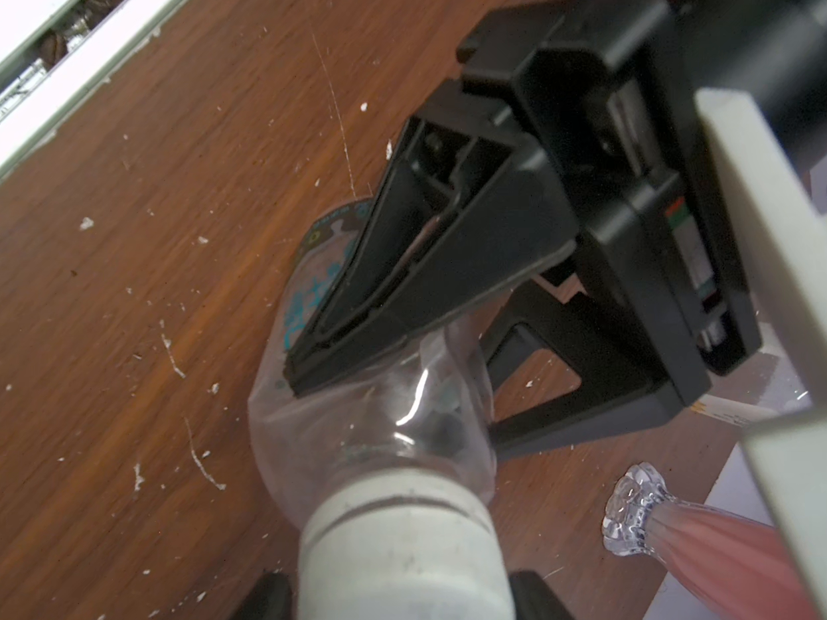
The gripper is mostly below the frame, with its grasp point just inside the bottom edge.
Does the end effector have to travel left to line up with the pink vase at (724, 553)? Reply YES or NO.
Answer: NO
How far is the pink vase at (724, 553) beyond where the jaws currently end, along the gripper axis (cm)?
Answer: 19.0 centimetres along the approach axis.
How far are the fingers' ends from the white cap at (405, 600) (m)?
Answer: About 0.021 metres straight-line.
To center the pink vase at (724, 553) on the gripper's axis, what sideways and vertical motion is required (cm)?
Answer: It's 27.4 centimetres right and 21.4 centimetres down in the gripper's frame.
